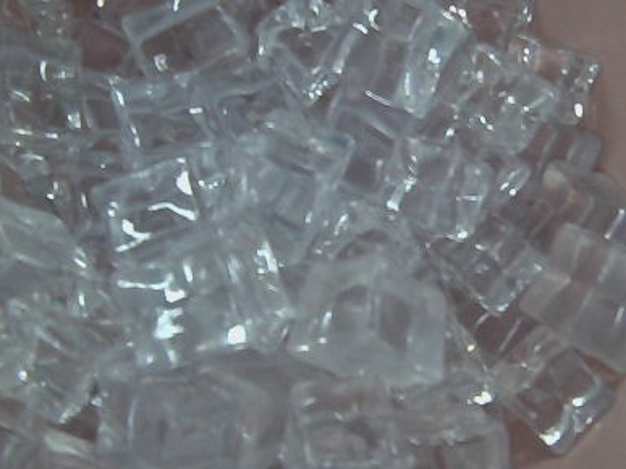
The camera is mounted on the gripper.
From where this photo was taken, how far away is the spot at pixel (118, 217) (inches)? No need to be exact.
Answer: I'd say 6 inches.
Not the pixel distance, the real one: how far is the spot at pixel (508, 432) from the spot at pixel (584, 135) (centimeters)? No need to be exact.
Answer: My estimate is 8 centimeters.
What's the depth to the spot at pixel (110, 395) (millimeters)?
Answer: Approximately 142 millimeters.
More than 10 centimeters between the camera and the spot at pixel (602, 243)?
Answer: yes
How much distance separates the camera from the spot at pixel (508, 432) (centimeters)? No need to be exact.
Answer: Around 16 centimeters.
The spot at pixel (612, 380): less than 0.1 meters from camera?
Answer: no
